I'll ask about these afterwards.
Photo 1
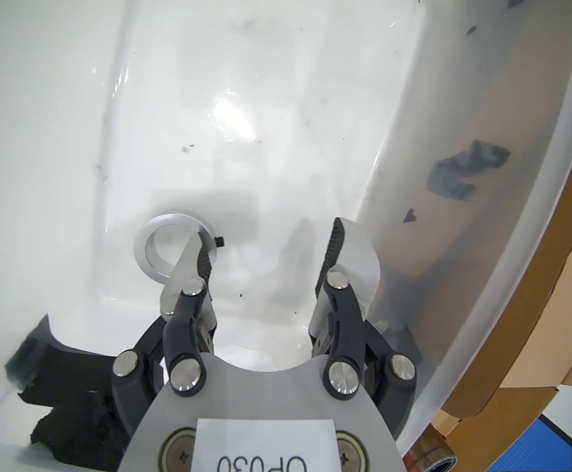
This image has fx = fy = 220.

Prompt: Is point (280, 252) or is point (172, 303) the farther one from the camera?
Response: Point (280, 252)

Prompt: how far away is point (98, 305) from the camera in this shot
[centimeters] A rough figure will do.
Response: About 15 centimeters

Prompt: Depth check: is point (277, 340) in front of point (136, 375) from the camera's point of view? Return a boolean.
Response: False

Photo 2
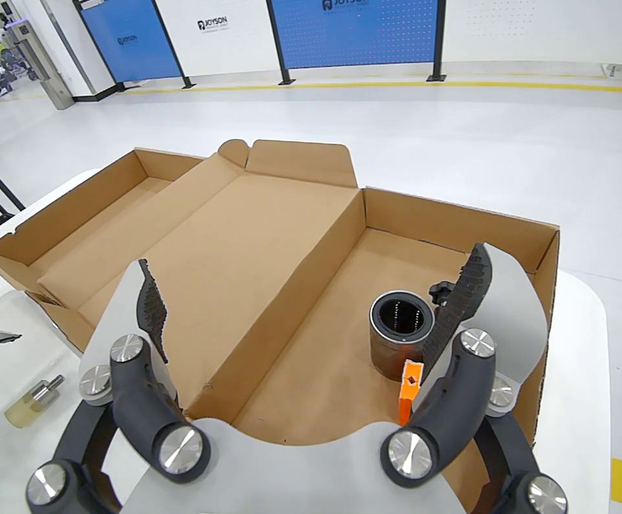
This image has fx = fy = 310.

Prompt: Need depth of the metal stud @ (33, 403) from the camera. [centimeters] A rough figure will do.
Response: About 32 centimeters

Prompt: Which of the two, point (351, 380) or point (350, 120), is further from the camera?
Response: Point (350, 120)

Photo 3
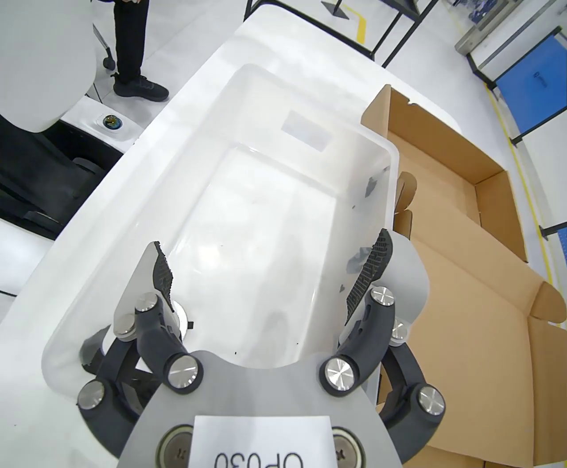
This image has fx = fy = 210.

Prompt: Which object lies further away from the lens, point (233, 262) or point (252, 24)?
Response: Point (252, 24)

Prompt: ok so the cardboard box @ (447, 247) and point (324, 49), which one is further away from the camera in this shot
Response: Point (324, 49)

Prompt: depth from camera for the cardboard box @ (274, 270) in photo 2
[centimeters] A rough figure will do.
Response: About 33 centimeters

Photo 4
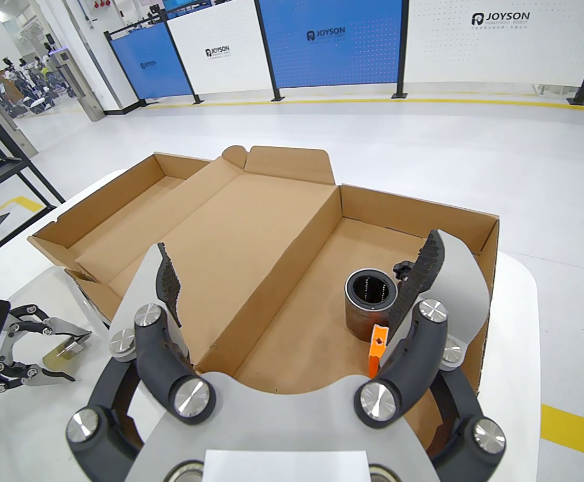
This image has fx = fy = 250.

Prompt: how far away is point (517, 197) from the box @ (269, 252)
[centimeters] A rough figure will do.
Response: About 151 centimeters

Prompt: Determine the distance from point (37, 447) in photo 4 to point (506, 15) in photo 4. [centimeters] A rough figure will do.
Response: About 302 centimeters

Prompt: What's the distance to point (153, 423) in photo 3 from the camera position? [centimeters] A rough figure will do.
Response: About 5 centimeters

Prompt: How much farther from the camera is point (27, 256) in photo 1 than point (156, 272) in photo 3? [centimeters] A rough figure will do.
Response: 3 centimeters

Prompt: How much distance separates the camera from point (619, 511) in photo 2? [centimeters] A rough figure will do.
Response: About 60 centimeters

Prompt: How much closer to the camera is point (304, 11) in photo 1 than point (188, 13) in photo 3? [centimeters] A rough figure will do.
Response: 134 centimeters

